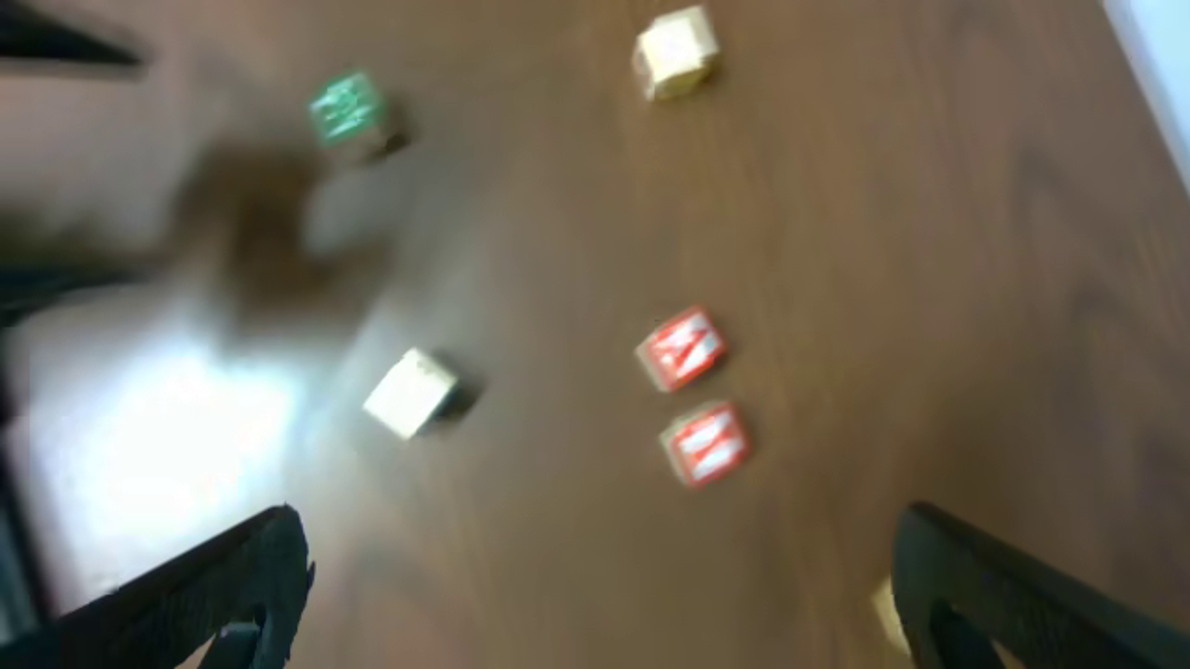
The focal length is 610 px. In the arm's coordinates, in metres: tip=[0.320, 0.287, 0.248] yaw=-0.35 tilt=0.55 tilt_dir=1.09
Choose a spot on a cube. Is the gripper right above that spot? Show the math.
Cube: at (703, 439)
Where the gripper would land: (556, 442)
Offset right in the picture: about 0.079 m
Offset up in the picture: about 0.003 m
Picture right, in the arm's axes = (cos(yaw), sin(yaw)) = (cos(-0.35), sin(-0.35)) = (0.939, -0.343)
Picture up, in the arm's axes = (-sin(yaw), cos(yaw)) = (0.343, 0.939)
Move = offset right * picture right + offset up * picture up = 0.079 * (0.939, -0.343) + 0.003 * (0.343, 0.939) = (0.075, -0.024) m
New position = tip + move = (0.320, 0.287) + (0.075, -0.024) = (0.395, 0.263) m
Distance to move = sqrt(0.075^2 + (-0.024)^2) = 0.079 m
Lined up (within 0.02 m)? 0.079 >= 0.02, so no
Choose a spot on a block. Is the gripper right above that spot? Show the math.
Block: at (683, 346)
Where the gripper would land: (556, 442)
Offset right in the picture: about 0.068 m
Offset up in the picture: about 0.053 m
Picture right, in the arm's axes = (cos(yaw), sin(yaw)) = (cos(-0.35), sin(-0.35)) = (0.939, -0.343)
Picture up, in the arm's axes = (-sin(yaw), cos(yaw)) = (0.343, 0.939)
Move = offset right * picture right + offset up * picture up = 0.068 * (0.939, -0.343) + 0.053 * (0.343, 0.939) = (0.082, 0.026) m
New position = tip + move = (0.320, 0.287) + (0.082, 0.026) = (0.402, 0.313) m
Distance to move = sqrt(0.082^2 + 0.026^2) = 0.086 m
Lined up (within 0.02 m)? 0.086 >= 0.02, so no
